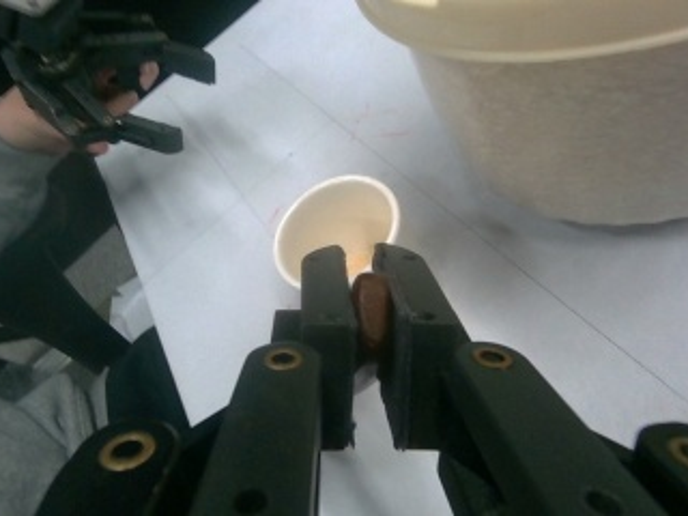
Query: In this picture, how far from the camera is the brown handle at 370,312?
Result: 9.4 cm.
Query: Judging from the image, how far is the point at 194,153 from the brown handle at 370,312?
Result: 37.3 cm.
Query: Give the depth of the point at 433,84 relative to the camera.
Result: 20.3 cm.
